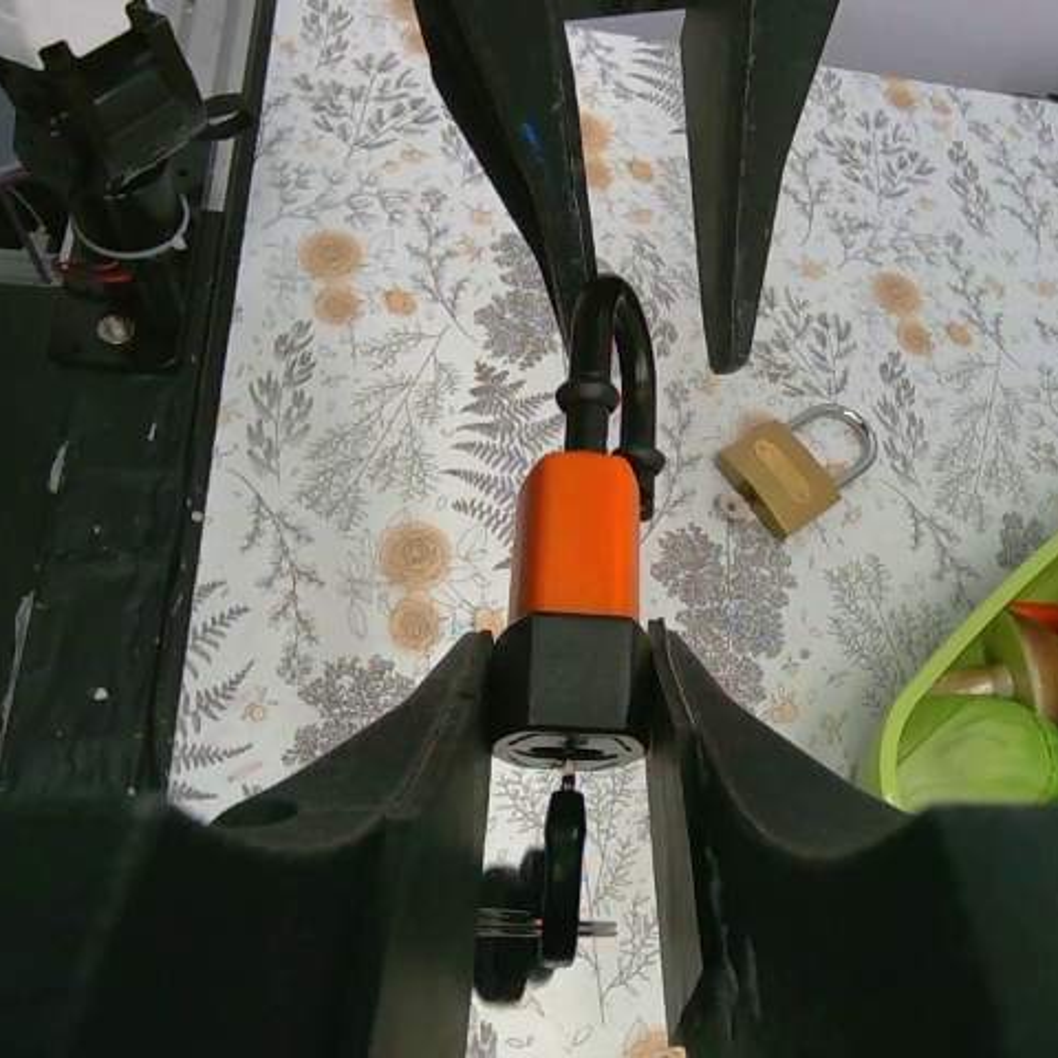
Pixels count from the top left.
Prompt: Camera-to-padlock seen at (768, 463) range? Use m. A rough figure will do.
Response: around 0.53 m

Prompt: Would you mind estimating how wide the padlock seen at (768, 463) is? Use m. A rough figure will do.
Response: around 0.06 m

